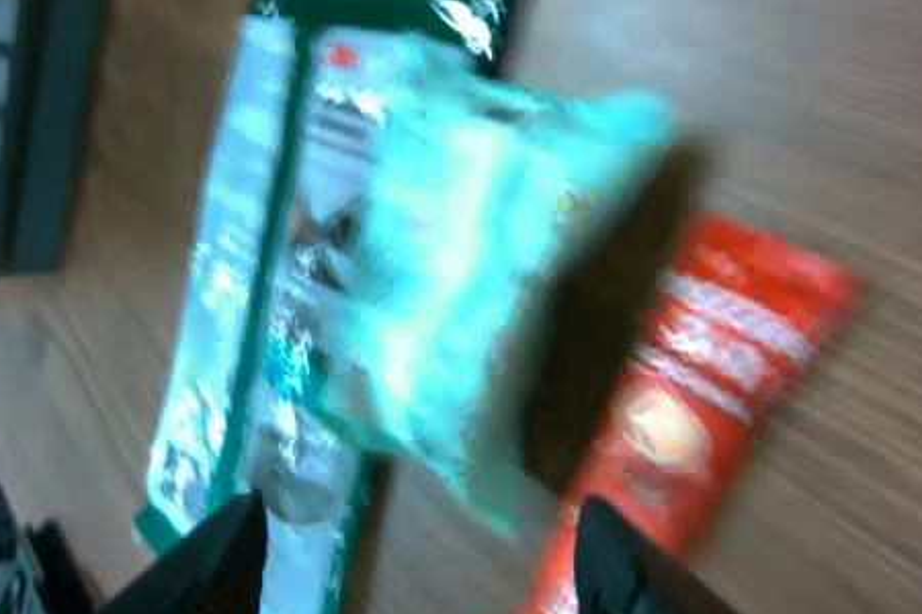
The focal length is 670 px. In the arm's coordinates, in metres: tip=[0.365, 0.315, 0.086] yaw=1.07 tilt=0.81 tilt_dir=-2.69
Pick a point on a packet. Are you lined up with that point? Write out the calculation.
Packet: at (757, 301)
Going straight down, the gripper lands at: (652, 430)
Gap right in the picture ≈ 0.023 m
Gap up in the picture ≈ 0.031 m
Picture right, in the arm's axes = (cos(yaw), sin(yaw)) = (cos(1.07), sin(1.07)) = (0.480, 0.877)
Picture up, in the arm's axes = (-sin(yaw), cos(yaw)) = (-0.877, 0.480)
Move = gap right * picture right + gap up * picture up = 0.023 * (0.480, 0.877) + 0.031 * (-0.877, 0.480) = (-0.016, 0.035) m
Goal = tip + move = (0.365, 0.315) + (-0.016, 0.035) = (0.349, 0.350) m
Distance to move = sqrt((-0.016)^2 + 0.035^2) = 0.038 m
Lined up (within 0.02 m)? 0.038 >= 0.02, so no
